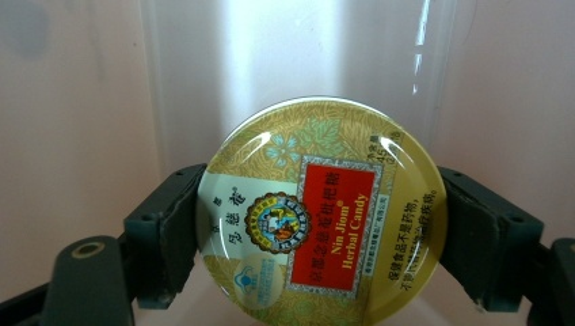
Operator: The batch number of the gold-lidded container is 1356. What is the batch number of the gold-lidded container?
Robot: Its batch number is 1356.
Operator: For this image, determine the depth of the candy tin seen at (x=323, y=209).
Robot: Its depth is about 6.9 centimeters.
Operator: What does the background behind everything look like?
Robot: It is a plain, pale pinkish and whitish surface with a shiny strip down the middle.
Operator: Depth reading at the surface at (x=311, y=148)?
Robot: 6.7 centimeters or so.
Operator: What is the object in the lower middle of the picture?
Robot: It is a round tin of Nin Jiom Herbal Candy.
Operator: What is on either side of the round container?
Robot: A black gripper finger is on each side of it.
